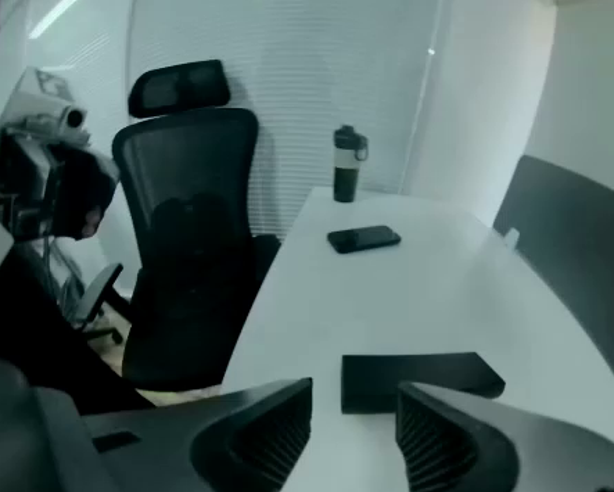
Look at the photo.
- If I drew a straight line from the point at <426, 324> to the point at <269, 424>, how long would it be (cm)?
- approx. 25.2 centimeters
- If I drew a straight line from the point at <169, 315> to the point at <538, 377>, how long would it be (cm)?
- approx. 82.8 centimeters
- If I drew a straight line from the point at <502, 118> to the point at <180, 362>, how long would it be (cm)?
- approx. 124.2 centimeters
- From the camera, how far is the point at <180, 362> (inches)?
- approx. 16.8 inches
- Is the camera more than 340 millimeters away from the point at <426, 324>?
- no
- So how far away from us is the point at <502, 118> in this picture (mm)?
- approx. 510 millimeters
